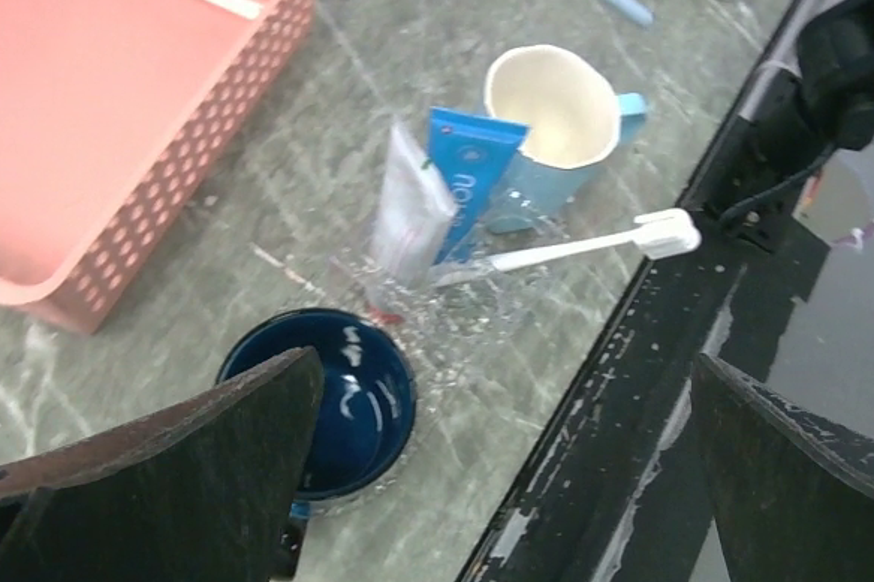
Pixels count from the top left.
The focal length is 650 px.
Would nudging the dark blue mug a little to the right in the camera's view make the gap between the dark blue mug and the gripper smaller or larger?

smaller

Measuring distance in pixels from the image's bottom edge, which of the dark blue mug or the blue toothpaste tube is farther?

the blue toothpaste tube

